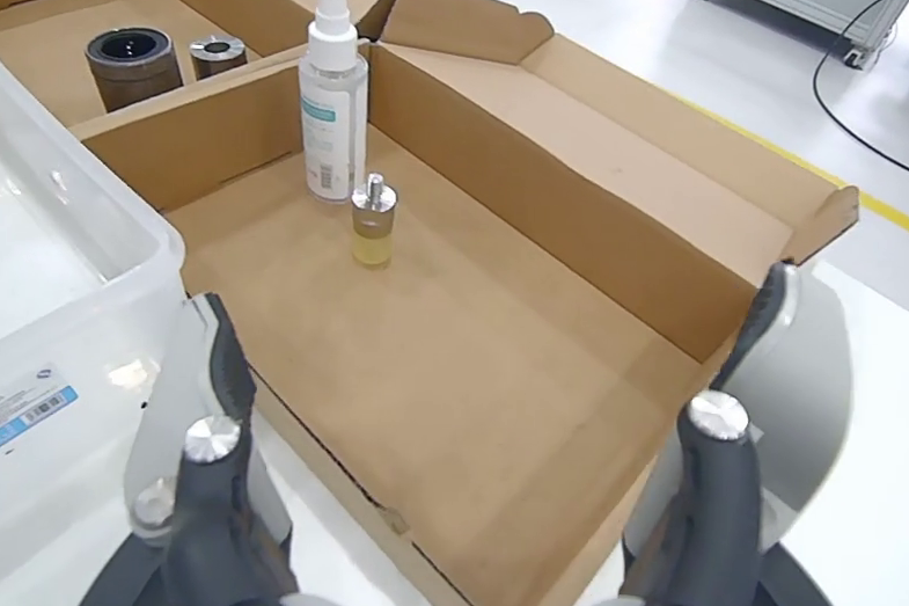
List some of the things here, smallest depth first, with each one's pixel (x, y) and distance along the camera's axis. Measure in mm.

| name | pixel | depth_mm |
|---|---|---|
| small glass bottle | [374, 204] | 327 |
| dark metal cylinder | [129, 66] | 340 |
| dark metal cylinder | [210, 56] | 396 |

